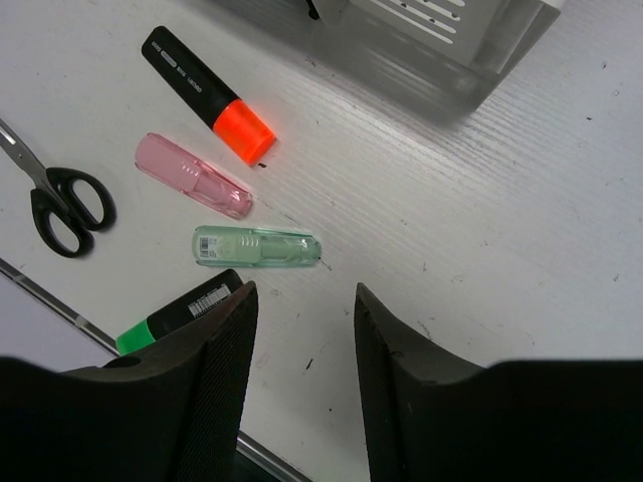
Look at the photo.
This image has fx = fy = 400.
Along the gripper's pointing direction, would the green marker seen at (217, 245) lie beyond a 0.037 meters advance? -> Yes
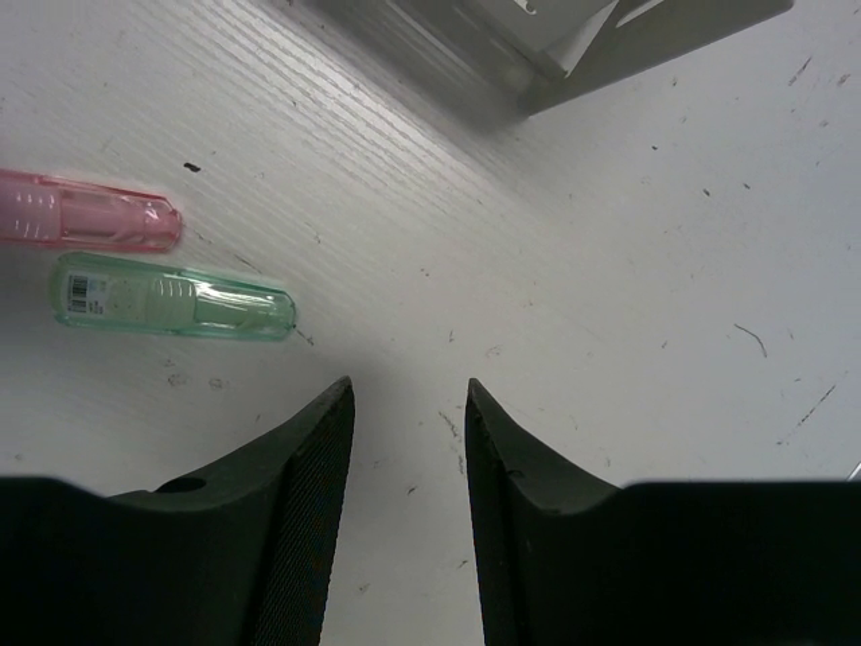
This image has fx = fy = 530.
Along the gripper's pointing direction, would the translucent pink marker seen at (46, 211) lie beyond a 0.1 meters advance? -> No
